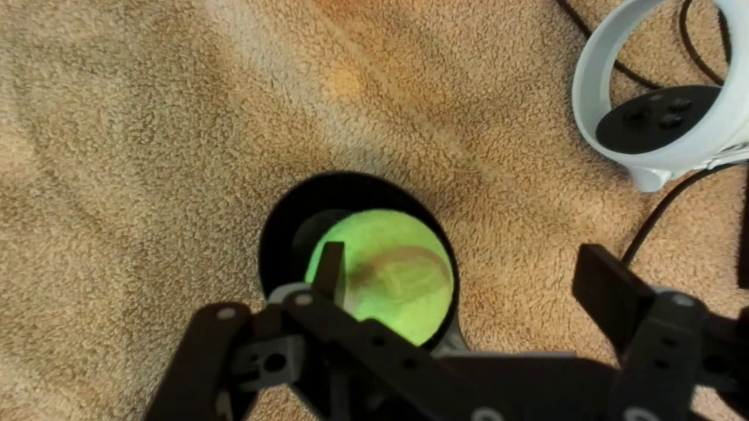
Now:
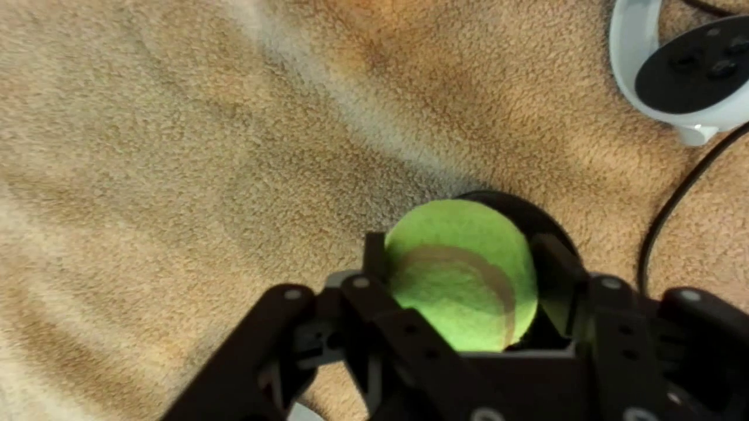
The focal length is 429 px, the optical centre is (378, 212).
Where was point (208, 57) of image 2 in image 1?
[195, 65]
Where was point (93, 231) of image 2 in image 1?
[16, 237]
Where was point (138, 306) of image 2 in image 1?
[53, 335]
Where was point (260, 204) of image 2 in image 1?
[227, 220]
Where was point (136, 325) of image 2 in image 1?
[43, 360]
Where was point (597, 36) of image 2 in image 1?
[560, 94]
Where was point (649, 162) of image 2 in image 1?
[611, 207]
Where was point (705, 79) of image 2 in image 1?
[658, 127]
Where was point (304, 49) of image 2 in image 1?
[299, 67]
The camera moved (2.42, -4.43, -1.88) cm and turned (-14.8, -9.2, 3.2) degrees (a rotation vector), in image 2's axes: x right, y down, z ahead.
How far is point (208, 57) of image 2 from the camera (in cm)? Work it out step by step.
In image 1: (195, 65)
Lens distortion: small
Without the rotation = (195, 65) rotated by (14.8, 9.2, -3.2) degrees = (243, -51)
Parallax in y = -51 − 57 = -108 px
Pixels from centre = -51 − 212 = -263 px
Depth = (focal length × move down − pixels from centre × move ahead) ÷ parallax = (429 × (-4.43) − (-263) × (-1.88)) ÷ (-108) = (-1900.47 − 494.44) ÷ (-108) = -2394.91 ÷ (-108) = 22.2 cm
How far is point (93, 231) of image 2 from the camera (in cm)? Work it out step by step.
In image 1: (16, 237)
Lens distortion: small
Without the rotation = (16, 237) rotated by (14.8, 9.2, -3.2) degrees = (116, 145)
Parallax in y = 145 − 231 = -86 px
Pixels from centre = 145 − 212 = -67 px
Depth = (focal length × move down − pixels from centre × move ahead) ÷ parallax = (429 × (-4.43) − (-67) × (-1.88)) ÷ (-86) = (-1900.47 − 125.96) ÷ (-86) = -2026.43 ÷ (-86) = 23.6 cm
